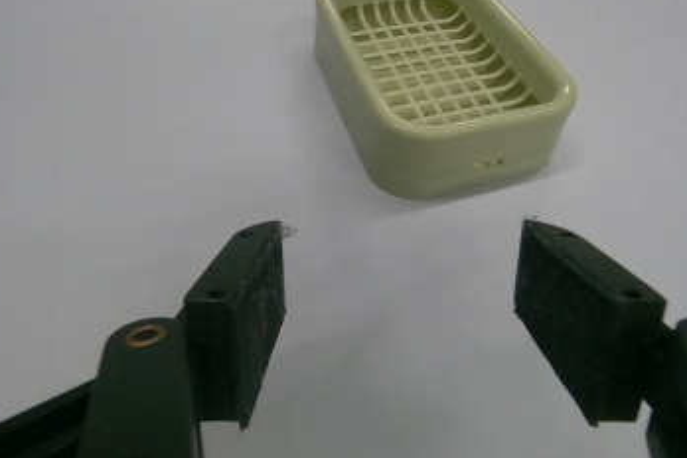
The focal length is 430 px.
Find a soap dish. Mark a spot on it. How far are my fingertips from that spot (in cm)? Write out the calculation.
Where the fingertips would meet: at (392, 255), depth ≈ 11.4 cm
Soap dish: at (453, 91), depth ≈ 19.4 cm
Forward = object depth - fingertip depth = 19.4 - 11.4 = 8.0 cm
Right of the fingertips ≈ 3.5 cm
Down from the fingertips ≈ -6.9 cm
Total distance = √(forward² + right² + down²) = √(8.0² + 3.5² + (-6.9)²) = 11.1 cm
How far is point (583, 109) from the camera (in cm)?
21.0
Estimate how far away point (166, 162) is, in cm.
18.1
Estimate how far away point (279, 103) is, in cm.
20.4
